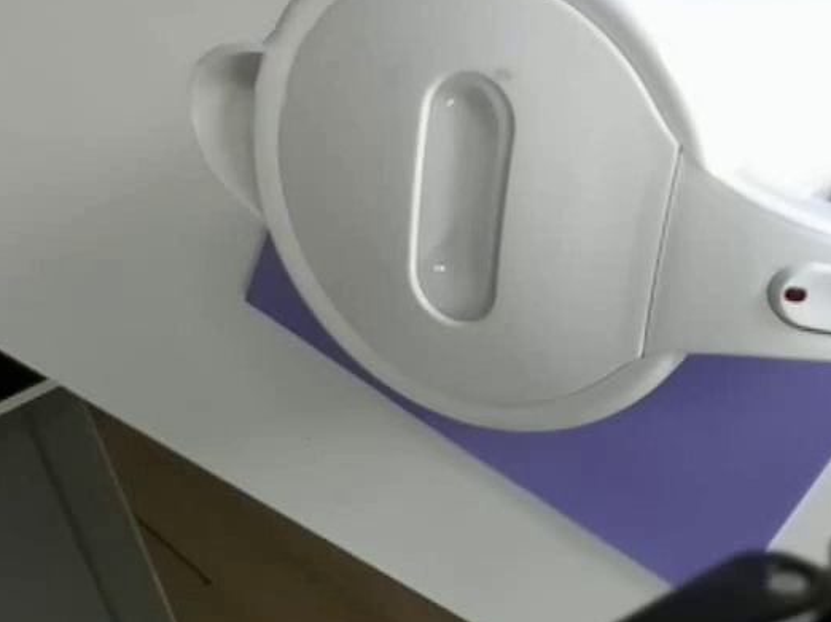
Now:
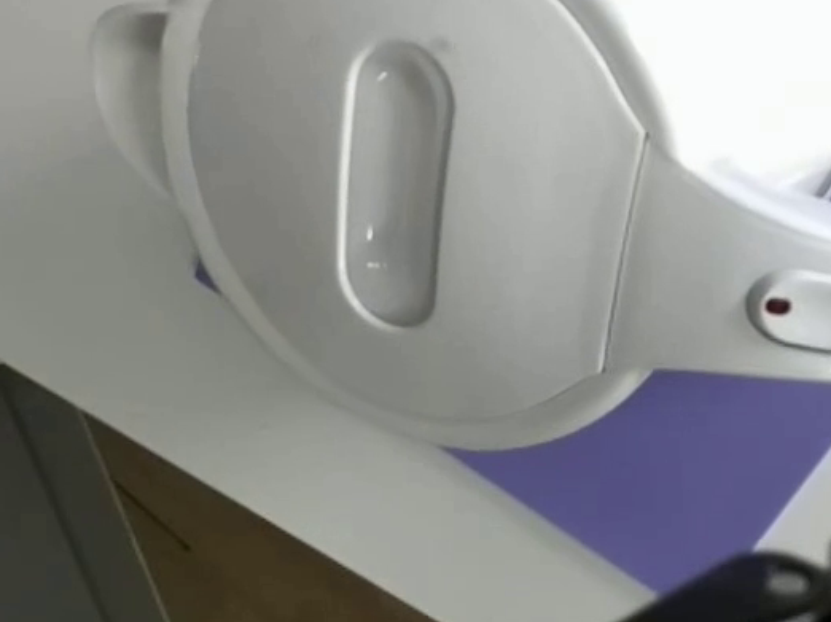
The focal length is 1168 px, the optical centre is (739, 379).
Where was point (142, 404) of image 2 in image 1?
[192, 421]
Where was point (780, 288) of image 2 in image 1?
[797, 279]
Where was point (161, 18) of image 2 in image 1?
[257, 56]
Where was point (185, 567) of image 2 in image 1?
[204, 599]
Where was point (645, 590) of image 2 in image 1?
[660, 584]
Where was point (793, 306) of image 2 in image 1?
[808, 294]
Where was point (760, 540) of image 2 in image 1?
[779, 528]
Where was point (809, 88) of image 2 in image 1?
[817, 110]
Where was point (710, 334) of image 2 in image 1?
[736, 321]
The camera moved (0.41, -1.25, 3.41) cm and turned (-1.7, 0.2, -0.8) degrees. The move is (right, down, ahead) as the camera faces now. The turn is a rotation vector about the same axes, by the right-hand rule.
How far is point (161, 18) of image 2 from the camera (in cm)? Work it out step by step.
Same point in image 1: (257, 56)
Lens distortion: small
Without the rotation = (257, 56) rotated by (1.7, -0.2, 0.8) degrees = (253, 11)
Disparity in x = 253 - 161 = 92 px
Pixels from centre = 253 - 739 = -486 px
Depth = (focal length · move right - pixels from centre · move ahead) / disparity = (1168 · 0.41 - (-486) · 3.41) / 92 = (478.88 - (-1657.26)) / 92 = 2136.14 / 92 = 23.2 cm
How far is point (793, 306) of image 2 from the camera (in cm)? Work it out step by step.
Same point in image 1: (808, 294)
Lens distortion: small
Without the rotation = (808, 294) rotated by (1.7, -0.2, 0.8) degrees = (806, 260)
Disparity in y = 260 - 306 = -46 px
Pixels from centre = 260 - 379 = -119 px
Depth = (focal length · move down - pixels from centre · move ahead) / disparity = (1168 · (-1.25) - (-119) · 3.41) / (-46) = (-1460 - (-405.79)) / (-46) = -1054.21 / (-46) = 22.9 cm
